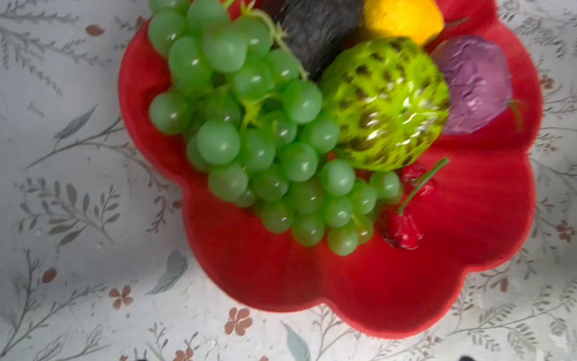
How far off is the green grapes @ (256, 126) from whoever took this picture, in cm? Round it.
16 centimeters.
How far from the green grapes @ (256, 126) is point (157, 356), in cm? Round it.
14 centimeters.
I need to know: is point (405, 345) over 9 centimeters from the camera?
Yes.
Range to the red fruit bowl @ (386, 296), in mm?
175 millimeters.
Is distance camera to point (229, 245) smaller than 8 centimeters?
No.
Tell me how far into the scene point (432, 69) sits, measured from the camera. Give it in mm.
166 millimeters.
